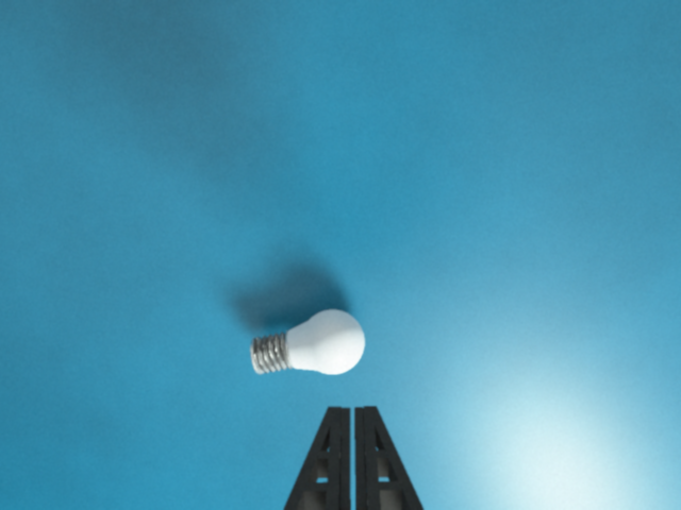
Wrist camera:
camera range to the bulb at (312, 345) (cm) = 15.8
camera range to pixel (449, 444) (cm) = 18.8
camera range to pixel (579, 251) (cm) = 16.4
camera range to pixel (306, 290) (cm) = 17.2
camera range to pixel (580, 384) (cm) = 17.8
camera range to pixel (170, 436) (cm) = 19.2
